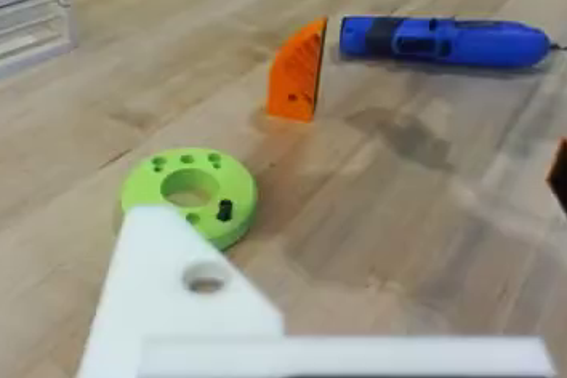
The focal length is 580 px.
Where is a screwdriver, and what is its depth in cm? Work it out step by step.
Pixel: (444, 44)
Edge pixels: (340, 35), (559, 48)
Apparent span = √((559 − 340)² + (48 − 35)²) = 219 px
Physical span ≈ 21.9 cm
Depth = focal length × physical span / apparent span = 580 × 21.9 / 219 = 58.0 cm
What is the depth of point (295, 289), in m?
0.349
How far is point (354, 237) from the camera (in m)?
0.386
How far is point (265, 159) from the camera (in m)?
0.443
